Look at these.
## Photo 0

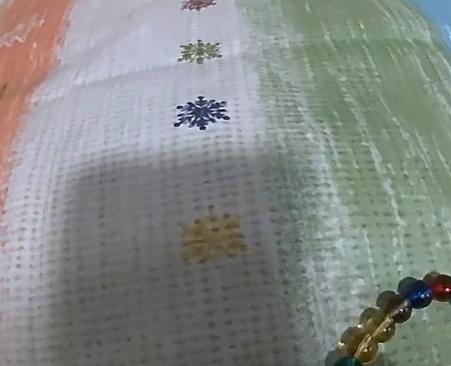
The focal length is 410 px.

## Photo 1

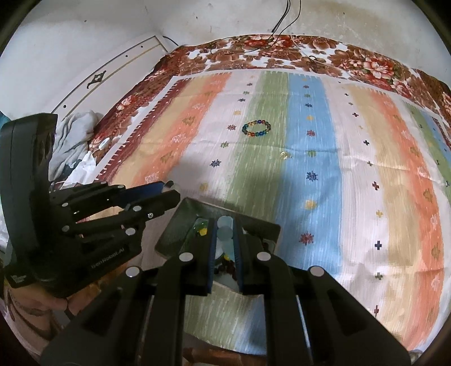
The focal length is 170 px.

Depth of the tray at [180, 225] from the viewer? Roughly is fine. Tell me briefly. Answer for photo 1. Somewhere near 10 inches.
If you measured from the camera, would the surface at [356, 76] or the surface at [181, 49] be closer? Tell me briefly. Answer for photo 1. The surface at [356, 76] is nearer the lens.
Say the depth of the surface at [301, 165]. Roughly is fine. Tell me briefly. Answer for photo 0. Roughly 6 inches.
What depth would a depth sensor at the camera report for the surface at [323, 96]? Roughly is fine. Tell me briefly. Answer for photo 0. 7 inches or so.
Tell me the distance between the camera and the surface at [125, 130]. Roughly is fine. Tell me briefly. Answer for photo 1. The surface at [125, 130] sits about 21 inches away.
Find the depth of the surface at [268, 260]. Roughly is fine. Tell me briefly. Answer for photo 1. The surface at [268, 260] sits about 3 inches away.
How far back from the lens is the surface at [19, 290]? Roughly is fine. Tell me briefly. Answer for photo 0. Estimated at 5 inches.
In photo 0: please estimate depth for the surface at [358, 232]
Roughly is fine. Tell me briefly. Roughly 5 inches.
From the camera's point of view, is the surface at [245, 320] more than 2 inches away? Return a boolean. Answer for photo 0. True
